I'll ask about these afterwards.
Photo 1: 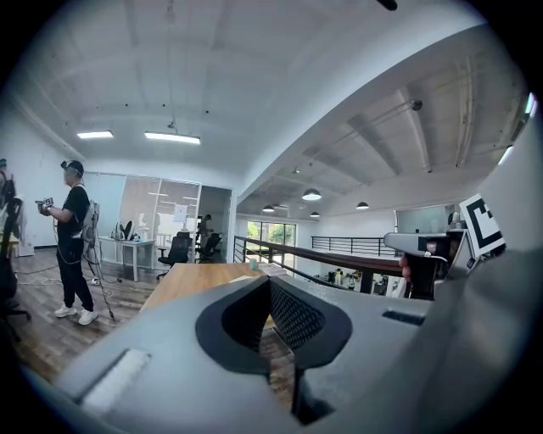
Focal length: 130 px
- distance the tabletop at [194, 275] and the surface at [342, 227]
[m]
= 7.35
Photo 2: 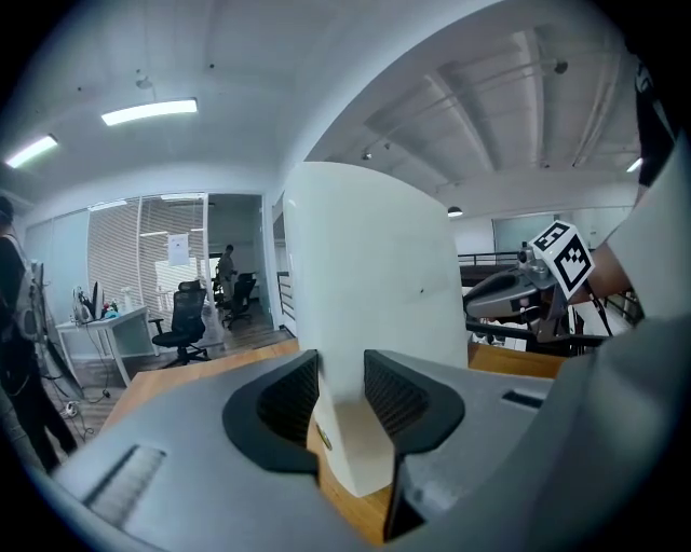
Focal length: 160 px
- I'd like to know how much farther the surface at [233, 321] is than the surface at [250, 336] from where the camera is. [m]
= 0.50
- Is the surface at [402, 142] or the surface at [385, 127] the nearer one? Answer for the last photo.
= surface at [385, 127]
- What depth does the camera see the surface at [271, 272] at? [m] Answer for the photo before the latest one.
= 1.03
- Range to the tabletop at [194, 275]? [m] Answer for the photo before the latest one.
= 0.90
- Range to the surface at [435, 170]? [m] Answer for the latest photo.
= 3.92
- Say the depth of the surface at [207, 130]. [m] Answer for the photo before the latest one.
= 2.77
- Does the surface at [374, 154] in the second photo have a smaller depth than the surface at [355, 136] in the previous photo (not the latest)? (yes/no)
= No.
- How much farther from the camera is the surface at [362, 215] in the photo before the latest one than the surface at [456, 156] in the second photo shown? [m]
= 2.40
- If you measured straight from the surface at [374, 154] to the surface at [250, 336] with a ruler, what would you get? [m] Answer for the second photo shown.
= 4.55
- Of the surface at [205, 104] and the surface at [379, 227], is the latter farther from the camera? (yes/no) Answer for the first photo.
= Yes.
